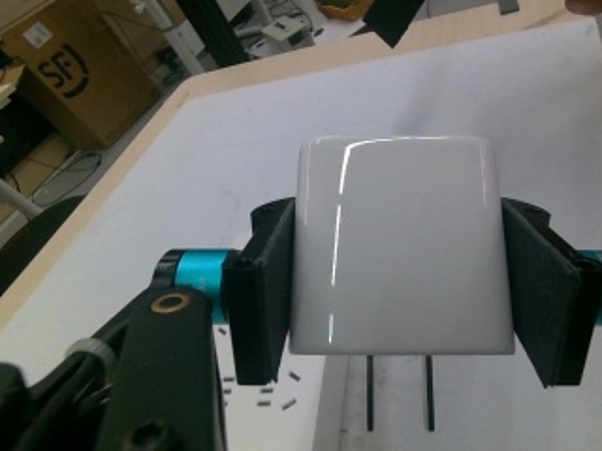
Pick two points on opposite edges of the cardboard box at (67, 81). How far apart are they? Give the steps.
Actual size ≈ 57.5 cm
Edge pixels: (34, 106), (118, 43)
Size in the image = √((118 − 34)² + (106 − 43)²) = 105 px
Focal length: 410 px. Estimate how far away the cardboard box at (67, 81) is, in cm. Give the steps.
Distance = focal length × actual size ÷ size in the image = 410 × 57.5 ÷ 105 = 224.5 cm
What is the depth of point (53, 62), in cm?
207.4
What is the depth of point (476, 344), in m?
0.09
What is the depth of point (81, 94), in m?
2.20
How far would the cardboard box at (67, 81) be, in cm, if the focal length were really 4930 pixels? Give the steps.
Distance = focal length × actual size ÷ size in the image = 4930 × 57.5 ÷ 105 = 2699.8 cm
